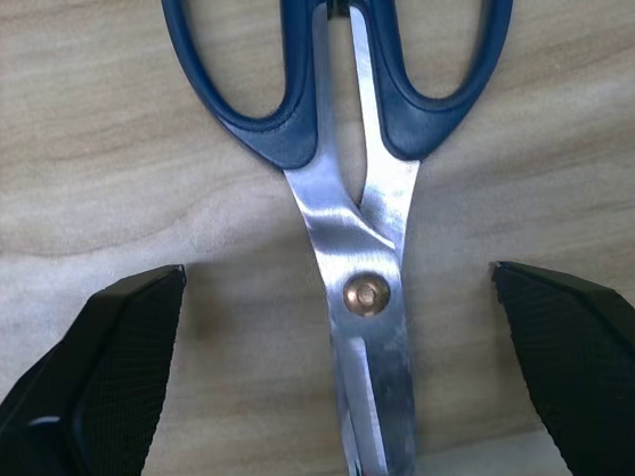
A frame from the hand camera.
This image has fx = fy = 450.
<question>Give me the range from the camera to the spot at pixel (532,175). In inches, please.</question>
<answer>4.3 in</answer>
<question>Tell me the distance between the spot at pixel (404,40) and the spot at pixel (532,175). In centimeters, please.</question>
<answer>4.5 cm</answer>
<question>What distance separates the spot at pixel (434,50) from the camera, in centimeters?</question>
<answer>10.9 cm</answer>
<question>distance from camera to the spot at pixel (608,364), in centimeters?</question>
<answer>6.9 cm</answer>
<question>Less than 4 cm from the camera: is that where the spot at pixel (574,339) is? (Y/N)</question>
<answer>N</answer>
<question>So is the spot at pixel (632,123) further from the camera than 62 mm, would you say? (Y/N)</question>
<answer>Y</answer>
